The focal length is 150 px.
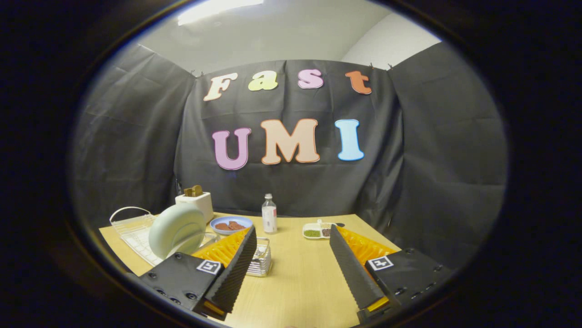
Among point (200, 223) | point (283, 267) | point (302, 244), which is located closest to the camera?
point (200, 223)

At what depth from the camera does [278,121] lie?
941mm

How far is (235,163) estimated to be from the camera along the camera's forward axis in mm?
961

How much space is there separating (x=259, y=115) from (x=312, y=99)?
0.391 meters

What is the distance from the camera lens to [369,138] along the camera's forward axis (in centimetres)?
88.3

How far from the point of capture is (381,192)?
0.837 m

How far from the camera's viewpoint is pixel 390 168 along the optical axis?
0.843 m

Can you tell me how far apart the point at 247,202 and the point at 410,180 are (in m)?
1.107

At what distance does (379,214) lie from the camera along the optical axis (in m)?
0.808

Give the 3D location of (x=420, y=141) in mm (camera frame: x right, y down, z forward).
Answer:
(790, -205, 675)

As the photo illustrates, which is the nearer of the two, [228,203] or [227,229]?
[227,229]

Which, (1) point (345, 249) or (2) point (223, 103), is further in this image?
(2) point (223, 103)

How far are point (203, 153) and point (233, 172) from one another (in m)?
0.316

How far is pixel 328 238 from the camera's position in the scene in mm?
506

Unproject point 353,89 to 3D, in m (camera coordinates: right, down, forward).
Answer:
(0.439, -0.690, 0.908)

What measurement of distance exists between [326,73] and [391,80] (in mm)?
576

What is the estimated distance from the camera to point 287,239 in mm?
519

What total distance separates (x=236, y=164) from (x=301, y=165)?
44.4 centimetres

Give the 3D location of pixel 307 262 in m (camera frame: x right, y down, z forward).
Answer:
(0.036, 0.312, 0.356)

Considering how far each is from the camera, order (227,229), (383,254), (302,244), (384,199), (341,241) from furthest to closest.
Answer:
(384,199)
(227,229)
(302,244)
(341,241)
(383,254)

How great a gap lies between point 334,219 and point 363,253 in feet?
2.258

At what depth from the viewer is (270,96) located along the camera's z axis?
0.947 m
